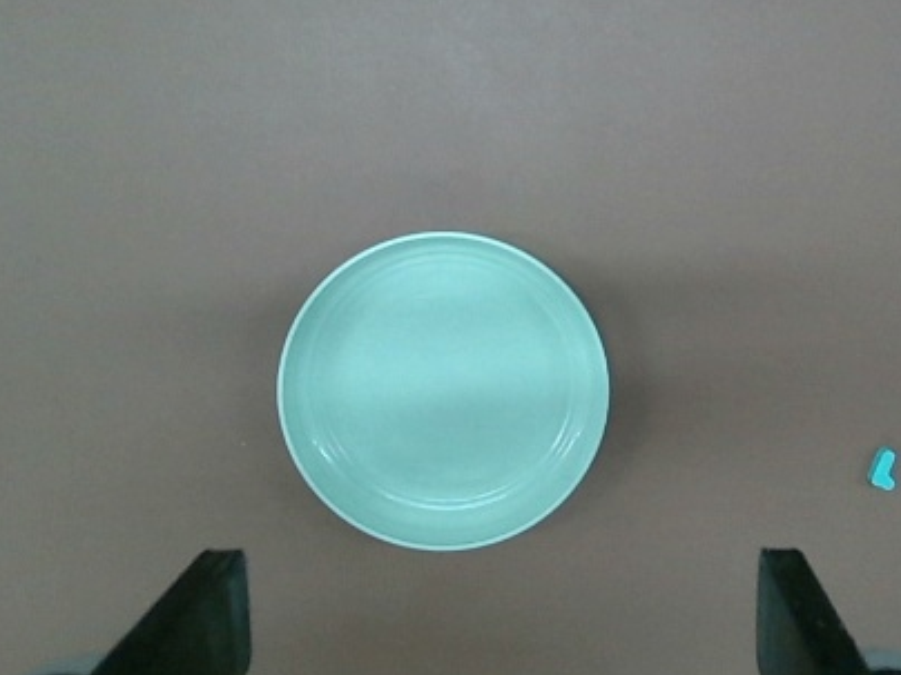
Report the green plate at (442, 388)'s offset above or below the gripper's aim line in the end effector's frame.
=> down 0.063 metres
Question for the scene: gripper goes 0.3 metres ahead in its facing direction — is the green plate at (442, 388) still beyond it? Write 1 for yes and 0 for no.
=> 1
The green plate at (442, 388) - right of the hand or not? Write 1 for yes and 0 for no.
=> 0
